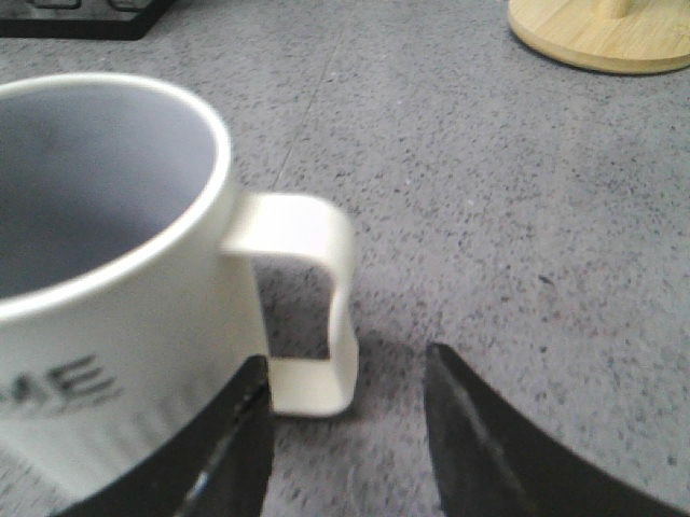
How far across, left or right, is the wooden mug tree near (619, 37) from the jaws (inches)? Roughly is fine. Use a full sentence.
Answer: Taken left-right from the claw, the wooden mug tree near (619, 37) is located 6 inches to the right.
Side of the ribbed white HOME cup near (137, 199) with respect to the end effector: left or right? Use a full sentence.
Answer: In this image, the ribbed white HOME cup near (137, 199) sits on the gripper's left.
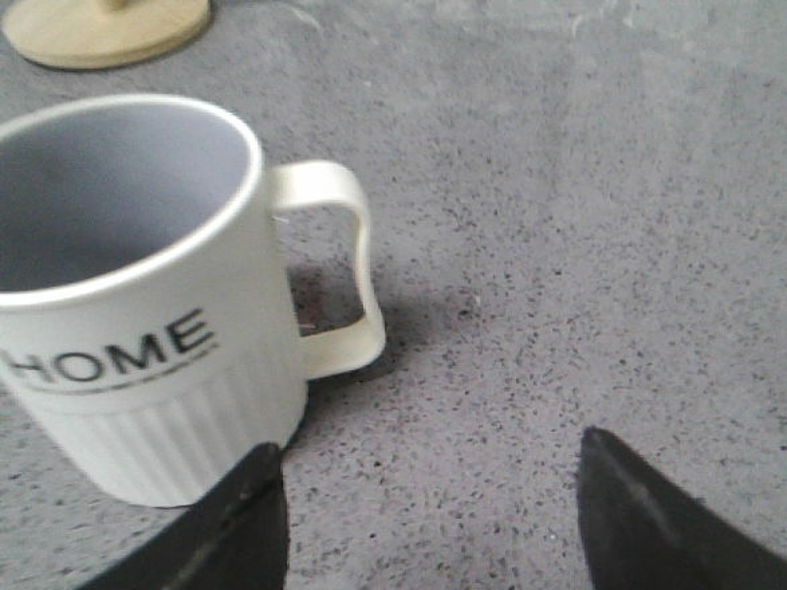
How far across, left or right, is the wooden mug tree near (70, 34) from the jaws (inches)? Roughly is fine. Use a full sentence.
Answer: Taken left-right from the claw, the wooden mug tree near (70, 34) is located 9 inches to the left.
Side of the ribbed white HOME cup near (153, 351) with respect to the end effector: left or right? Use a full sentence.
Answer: In this image, the ribbed white HOME cup near (153, 351) sits on the gripper's left.
